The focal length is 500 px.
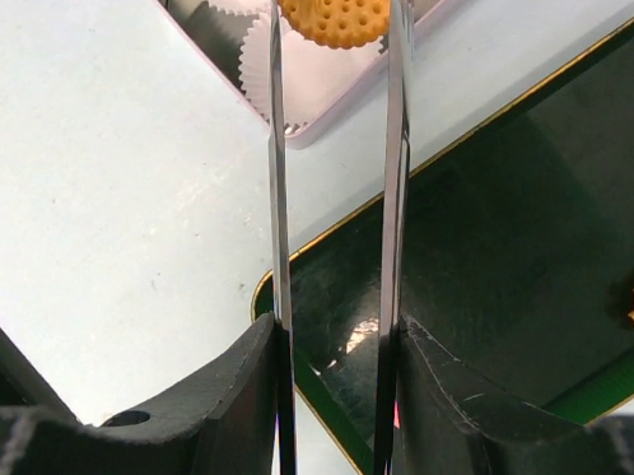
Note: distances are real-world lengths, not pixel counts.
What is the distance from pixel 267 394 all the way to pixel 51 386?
0.260 m

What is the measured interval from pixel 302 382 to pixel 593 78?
9.61 inches

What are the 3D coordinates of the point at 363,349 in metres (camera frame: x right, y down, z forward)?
(0.028, 0.068, 0.299)

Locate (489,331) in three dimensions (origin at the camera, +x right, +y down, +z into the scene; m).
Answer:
(0.105, 0.057, 0.295)

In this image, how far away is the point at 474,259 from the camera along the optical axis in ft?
0.960

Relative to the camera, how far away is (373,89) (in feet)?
0.958

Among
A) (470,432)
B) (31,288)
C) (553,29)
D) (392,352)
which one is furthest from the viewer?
(31,288)

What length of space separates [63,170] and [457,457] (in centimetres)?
30.2

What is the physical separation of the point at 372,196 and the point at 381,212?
0.43 inches

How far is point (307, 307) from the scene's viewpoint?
29.9 cm

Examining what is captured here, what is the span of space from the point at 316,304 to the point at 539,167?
0.154 metres

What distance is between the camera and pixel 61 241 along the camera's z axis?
306 mm

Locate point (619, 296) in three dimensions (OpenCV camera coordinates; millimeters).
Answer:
(184, 35, 290)

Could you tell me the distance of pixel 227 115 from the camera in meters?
0.297

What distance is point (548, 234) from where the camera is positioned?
0.290m

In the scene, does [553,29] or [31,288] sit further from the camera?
[31,288]

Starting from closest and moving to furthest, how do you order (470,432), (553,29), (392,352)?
(470,432) < (392,352) < (553,29)

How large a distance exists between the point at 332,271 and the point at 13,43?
226mm

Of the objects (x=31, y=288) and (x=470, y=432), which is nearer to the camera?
(x=470, y=432)

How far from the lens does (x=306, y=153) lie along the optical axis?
296 mm

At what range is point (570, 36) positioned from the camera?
0.936ft

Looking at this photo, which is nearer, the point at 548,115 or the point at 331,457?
the point at 548,115

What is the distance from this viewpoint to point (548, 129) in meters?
0.287
